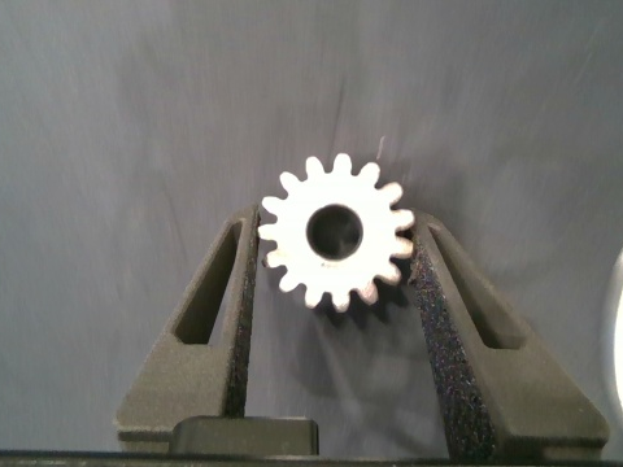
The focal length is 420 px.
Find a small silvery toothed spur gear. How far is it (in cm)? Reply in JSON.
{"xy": [318, 254], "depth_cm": 11.3}
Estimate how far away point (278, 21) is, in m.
0.134
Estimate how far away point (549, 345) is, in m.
0.134
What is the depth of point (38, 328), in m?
0.154
